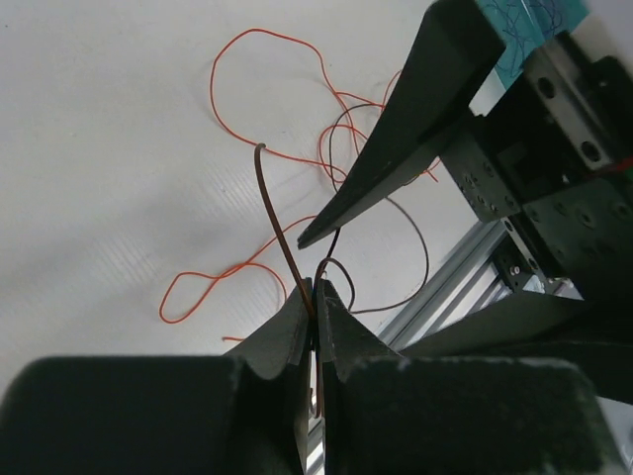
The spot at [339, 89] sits 41.2 centimeters from the camera.
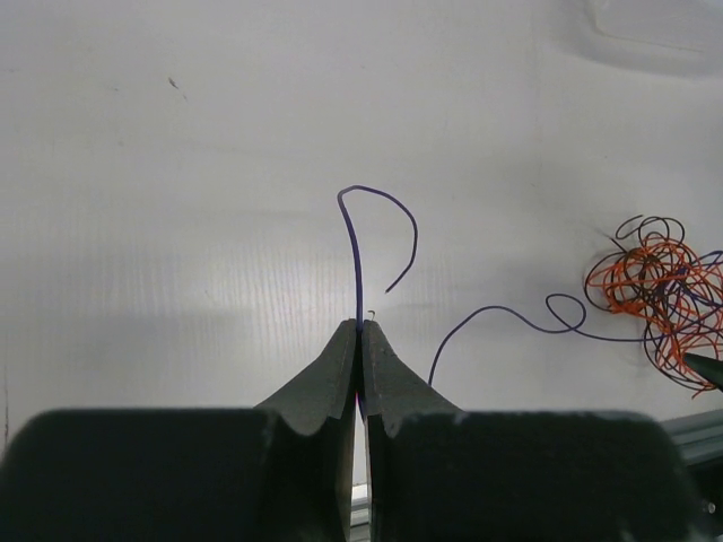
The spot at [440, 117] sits 35.4 centimeters from the camera.
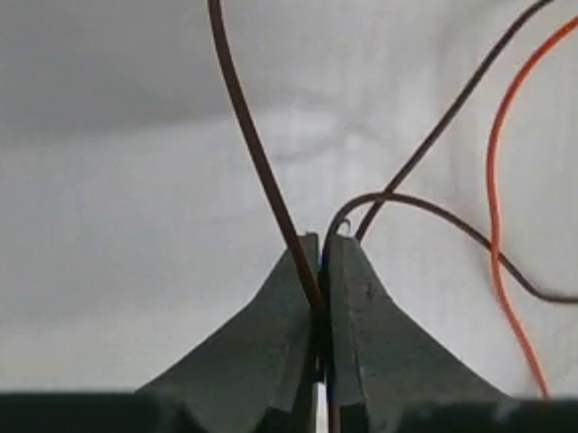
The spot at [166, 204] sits 18.2 centimeters from the camera.
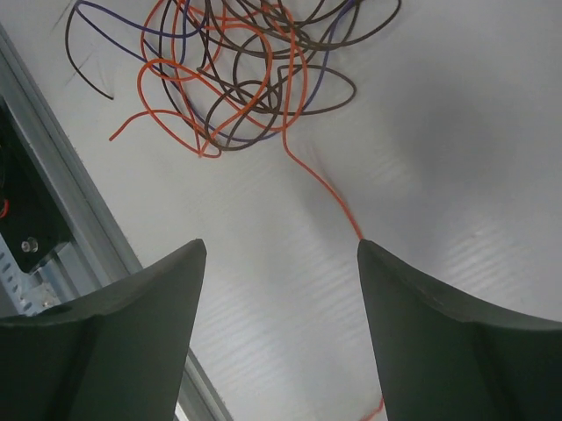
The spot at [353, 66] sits 19.5 centimeters from the camera.
